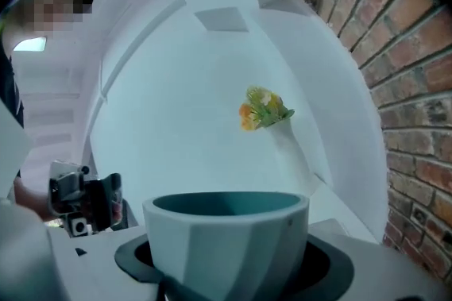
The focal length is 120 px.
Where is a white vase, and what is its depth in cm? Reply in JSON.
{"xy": [291, 160], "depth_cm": 31.7}
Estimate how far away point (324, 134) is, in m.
0.27
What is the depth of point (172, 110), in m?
0.59
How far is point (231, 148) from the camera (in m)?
0.52
